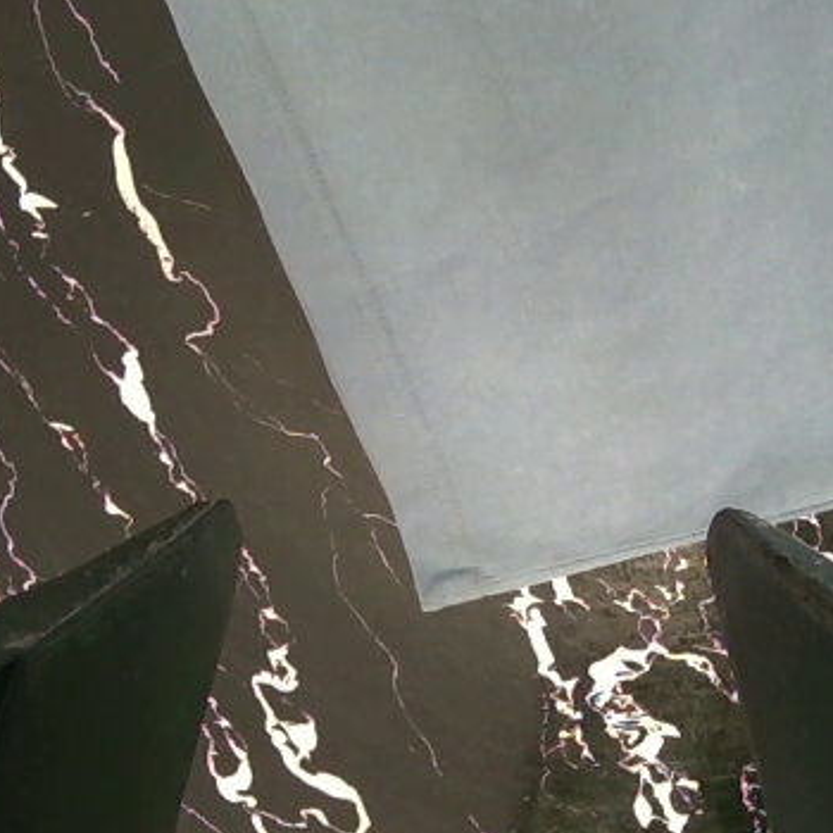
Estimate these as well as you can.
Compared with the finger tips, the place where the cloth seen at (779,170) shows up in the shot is higher.
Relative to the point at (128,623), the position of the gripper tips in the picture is higher.
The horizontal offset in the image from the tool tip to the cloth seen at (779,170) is 81 millimeters to the right.
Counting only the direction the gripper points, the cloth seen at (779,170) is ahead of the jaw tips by 129 millimeters.
